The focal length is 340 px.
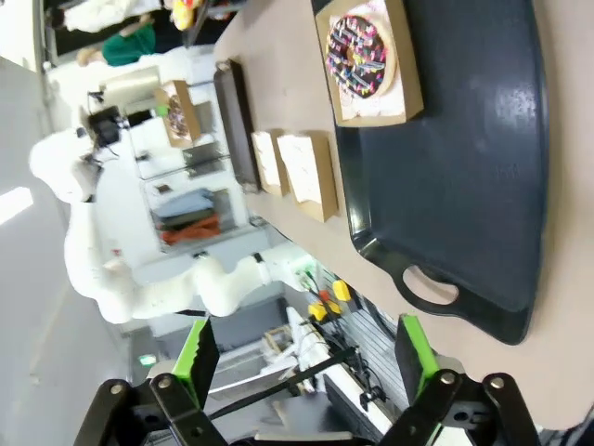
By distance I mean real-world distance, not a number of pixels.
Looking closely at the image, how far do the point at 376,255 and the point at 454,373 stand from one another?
350 mm

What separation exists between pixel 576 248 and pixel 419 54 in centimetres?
21.8

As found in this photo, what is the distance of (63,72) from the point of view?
3.303 m

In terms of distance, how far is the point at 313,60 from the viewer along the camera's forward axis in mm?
458

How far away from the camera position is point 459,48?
0.751 feet

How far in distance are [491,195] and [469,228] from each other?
0.046 m

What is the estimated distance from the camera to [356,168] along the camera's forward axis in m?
0.431

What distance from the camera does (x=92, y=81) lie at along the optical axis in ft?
11.349

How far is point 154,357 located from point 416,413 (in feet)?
16.536

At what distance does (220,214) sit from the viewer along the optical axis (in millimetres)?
4281

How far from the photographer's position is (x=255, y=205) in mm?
1068

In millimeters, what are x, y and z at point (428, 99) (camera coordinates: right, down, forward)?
(119, -123, 285)

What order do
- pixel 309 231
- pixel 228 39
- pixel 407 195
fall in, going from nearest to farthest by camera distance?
pixel 407 195 < pixel 309 231 < pixel 228 39

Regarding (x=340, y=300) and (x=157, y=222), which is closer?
(x=340, y=300)

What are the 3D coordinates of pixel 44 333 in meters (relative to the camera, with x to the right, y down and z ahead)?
(-2.236, 0.884, 2.221)

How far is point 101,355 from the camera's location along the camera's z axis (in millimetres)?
3364

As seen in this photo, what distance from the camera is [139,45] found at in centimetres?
231.5

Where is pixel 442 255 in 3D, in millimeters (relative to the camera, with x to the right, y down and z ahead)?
(152, 27, 341)

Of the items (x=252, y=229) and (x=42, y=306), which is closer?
(x=42, y=306)

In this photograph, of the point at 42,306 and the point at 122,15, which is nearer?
the point at 122,15

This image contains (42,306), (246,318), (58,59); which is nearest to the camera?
(42,306)

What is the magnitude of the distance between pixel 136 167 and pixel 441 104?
13.991 feet

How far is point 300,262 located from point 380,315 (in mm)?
372
